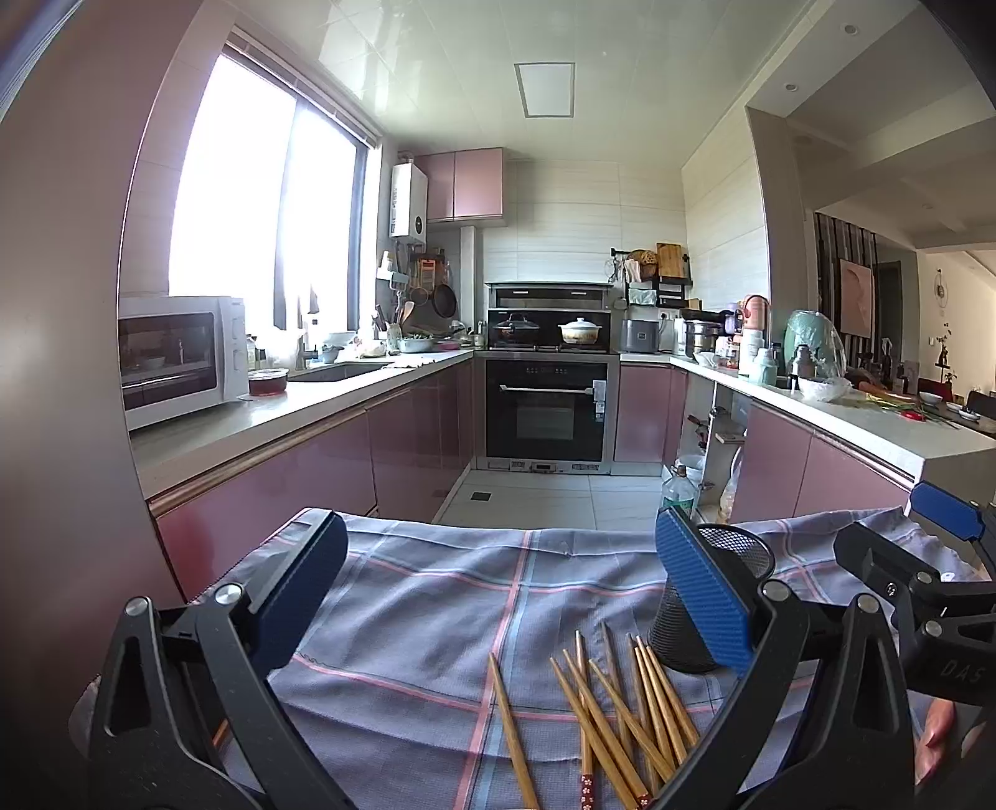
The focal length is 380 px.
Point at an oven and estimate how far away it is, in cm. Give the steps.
Pixel: (548, 403)
Opposite edges: (484, 409), (616, 415)
Size in the image = sqrt((616 - 484)**2 + (415 - 409)**2) = 132 px
Physical size ~ 83.6 cm
Depth = focal length * physical size / size in the image = 380 * 83.6 / 132 = 240.7 cm
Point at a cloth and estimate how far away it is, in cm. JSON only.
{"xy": [385, 687], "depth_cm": 20.7}
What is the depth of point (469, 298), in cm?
278.7
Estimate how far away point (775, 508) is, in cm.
95.9
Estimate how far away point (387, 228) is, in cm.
223.0
